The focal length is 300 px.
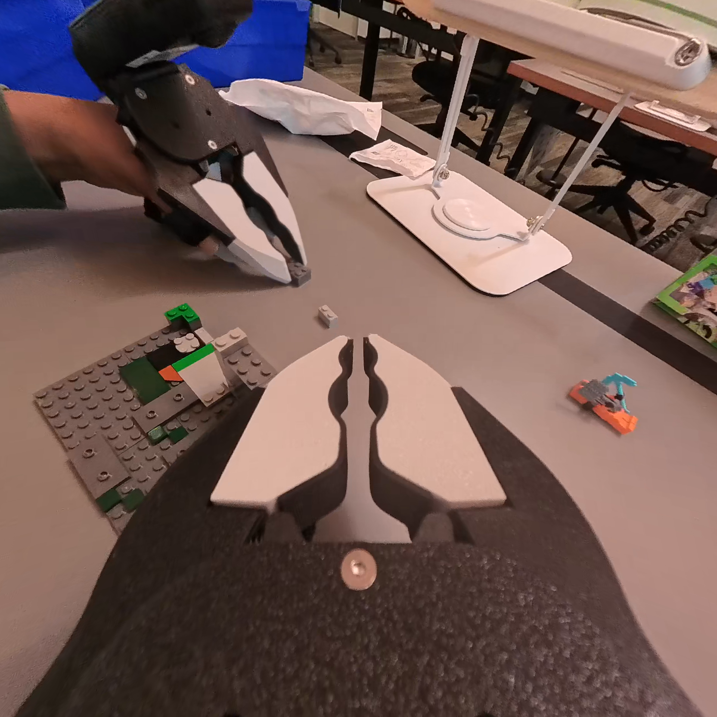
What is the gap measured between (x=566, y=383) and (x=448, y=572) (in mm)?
251

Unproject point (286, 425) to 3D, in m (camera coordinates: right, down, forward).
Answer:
(-0.019, 0.018, 0.082)

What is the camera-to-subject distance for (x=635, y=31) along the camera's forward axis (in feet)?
0.619

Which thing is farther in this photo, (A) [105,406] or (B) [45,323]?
(B) [45,323]

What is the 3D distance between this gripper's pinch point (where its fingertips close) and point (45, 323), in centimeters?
22.6

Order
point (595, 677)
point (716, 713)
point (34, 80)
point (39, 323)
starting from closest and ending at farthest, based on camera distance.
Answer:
point (595, 677) < point (716, 713) < point (39, 323) < point (34, 80)

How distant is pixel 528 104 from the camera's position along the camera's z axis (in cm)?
315.2

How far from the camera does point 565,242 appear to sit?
0.377 m

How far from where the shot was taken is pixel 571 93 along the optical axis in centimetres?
110.8

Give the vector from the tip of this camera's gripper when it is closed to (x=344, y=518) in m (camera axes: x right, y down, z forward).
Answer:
(-0.008, 0.097, 0.022)

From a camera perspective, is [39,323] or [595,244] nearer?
[39,323]

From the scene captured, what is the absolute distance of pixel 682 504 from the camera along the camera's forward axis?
7.85 inches

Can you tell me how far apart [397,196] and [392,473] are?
381mm

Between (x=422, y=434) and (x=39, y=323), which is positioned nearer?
(x=422, y=434)

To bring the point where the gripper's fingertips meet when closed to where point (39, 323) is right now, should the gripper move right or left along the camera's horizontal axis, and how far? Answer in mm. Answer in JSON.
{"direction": "left", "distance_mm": 220}

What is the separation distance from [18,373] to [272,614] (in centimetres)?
24.5

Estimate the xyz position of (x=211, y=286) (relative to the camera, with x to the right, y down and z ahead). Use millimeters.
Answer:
(-122, -60, 250)

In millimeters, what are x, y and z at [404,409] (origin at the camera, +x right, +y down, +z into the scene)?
(14, 15, 87)

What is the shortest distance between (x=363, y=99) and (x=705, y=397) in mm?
670

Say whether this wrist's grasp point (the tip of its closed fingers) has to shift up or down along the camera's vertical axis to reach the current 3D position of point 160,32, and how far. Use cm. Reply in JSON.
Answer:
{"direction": "up", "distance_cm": 15.4}

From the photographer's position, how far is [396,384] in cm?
9.7

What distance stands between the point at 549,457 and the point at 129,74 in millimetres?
357

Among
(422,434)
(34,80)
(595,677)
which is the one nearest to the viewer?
(595,677)

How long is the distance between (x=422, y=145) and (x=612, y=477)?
51.8cm

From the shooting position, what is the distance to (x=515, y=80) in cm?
147.5

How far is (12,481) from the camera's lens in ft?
0.506

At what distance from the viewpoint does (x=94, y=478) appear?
0.155 metres
